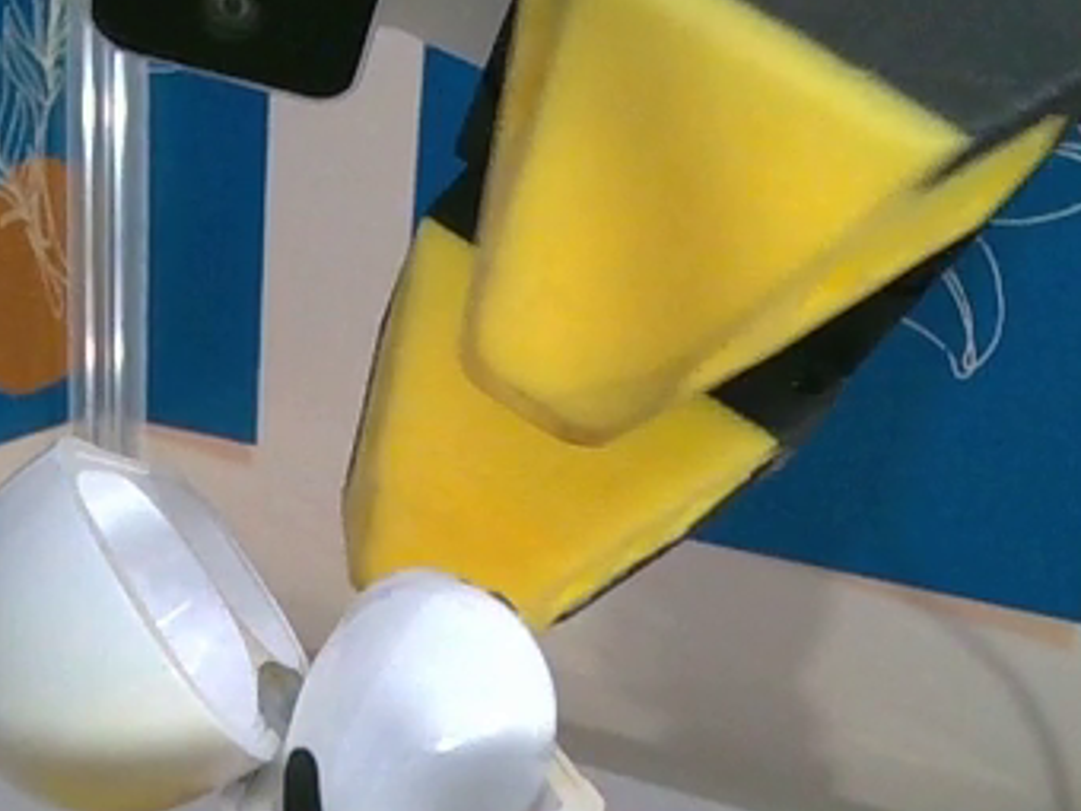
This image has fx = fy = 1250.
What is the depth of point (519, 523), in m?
0.150
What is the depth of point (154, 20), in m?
0.181
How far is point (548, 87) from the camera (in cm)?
10.1
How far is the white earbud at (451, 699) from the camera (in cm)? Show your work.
True span ≈ 1.4 cm
Opposite edges: (297, 699), (554, 699)
Span in the image = 554 - 297 = 257 px
Distance from the camera = focal length · true span / span in the image = 1250 · 1.4 / 257 = 6.8 cm
